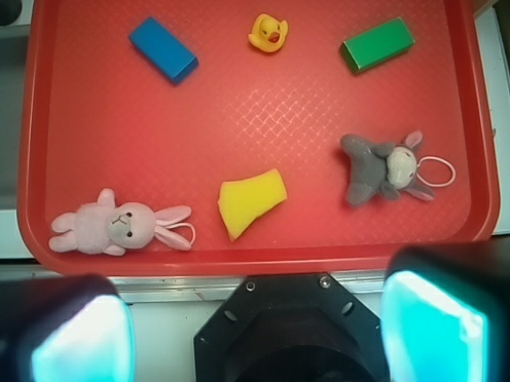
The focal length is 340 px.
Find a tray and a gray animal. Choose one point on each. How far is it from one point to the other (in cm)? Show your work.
Tray: pixel (83, 124), depth ≈ 29.5 cm
Gray animal: pixel (381, 168), depth ≈ 27.6 cm
Difference in the image plane ≈ 25.9 cm
Depth difference = 29.5 - 27.6 = 1.9 cm
Distance = √(difference in the image plane² + depth difference²) = √(25.9² + 1.9²) = 26.0 cm
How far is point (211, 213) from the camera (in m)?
0.289
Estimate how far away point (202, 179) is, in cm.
29.2
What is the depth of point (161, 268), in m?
0.271
